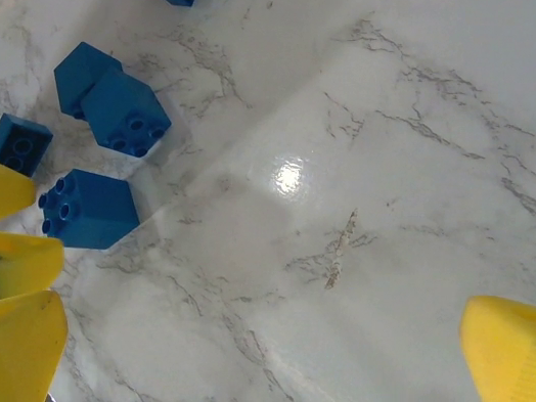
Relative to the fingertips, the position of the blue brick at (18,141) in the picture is higher.
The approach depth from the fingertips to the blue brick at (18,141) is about 0.200 m.
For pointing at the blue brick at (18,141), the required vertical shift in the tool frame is down.
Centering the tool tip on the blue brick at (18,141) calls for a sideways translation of 0.180 m left.
